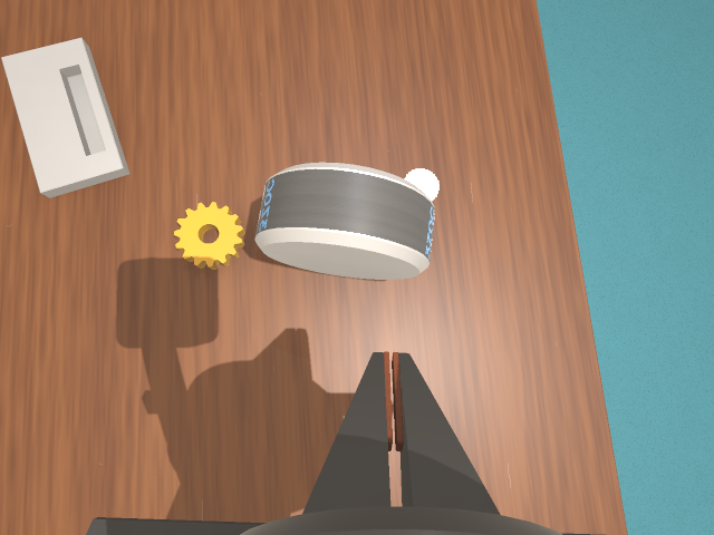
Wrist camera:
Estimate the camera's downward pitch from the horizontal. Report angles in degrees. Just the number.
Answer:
79
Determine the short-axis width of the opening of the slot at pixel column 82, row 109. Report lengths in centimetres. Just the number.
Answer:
1
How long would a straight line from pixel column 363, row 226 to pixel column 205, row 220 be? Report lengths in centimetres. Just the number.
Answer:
11
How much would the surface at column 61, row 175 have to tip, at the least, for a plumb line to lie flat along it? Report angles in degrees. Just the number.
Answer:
90
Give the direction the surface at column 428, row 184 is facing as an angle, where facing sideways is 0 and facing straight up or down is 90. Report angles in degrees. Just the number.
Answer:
90
